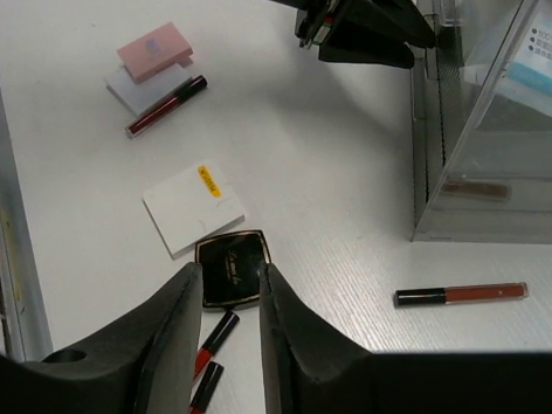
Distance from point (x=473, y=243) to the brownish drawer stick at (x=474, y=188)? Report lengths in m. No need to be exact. 0.10 metres.
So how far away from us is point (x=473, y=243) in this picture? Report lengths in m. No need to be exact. 0.41 metres.
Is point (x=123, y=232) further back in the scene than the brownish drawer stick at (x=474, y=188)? Yep.
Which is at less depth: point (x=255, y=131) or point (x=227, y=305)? Point (x=227, y=305).
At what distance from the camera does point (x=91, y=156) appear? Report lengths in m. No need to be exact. 0.49 metres.
